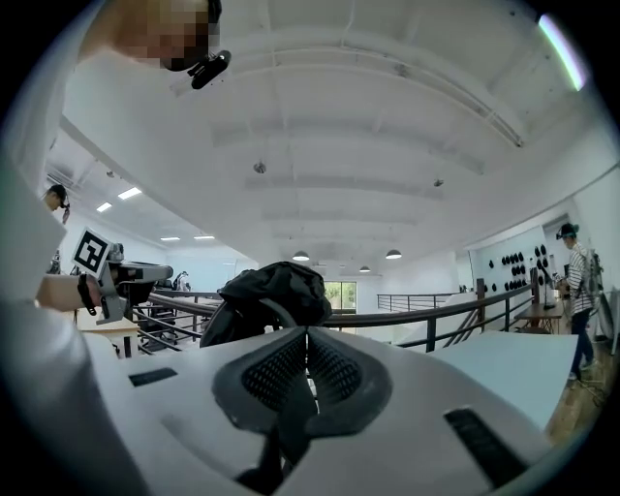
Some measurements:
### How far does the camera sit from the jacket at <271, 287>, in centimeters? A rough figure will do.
Around 31 cm.

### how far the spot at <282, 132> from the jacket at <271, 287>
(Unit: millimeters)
Around 2703 mm.

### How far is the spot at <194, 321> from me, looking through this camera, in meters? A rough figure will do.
Around 2.09 m.

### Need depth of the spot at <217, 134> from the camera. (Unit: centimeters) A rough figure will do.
Around 186 cm.

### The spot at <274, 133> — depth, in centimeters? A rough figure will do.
Around 202 cm.

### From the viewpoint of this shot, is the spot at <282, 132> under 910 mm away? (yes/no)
No.

